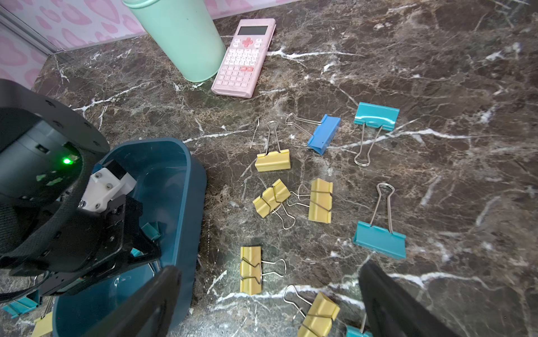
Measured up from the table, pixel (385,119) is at 0.7 inches.
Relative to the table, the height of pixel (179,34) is 3.5 inches.
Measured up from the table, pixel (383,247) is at 0.6 inches.
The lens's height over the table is 10.5 inches.
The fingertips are 6.4 inches off the table.
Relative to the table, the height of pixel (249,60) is 0.7 inches.
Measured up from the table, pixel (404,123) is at 0.0 inches.
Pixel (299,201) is 0.0 inches above the table.
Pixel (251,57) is 0.7 inches above the table.
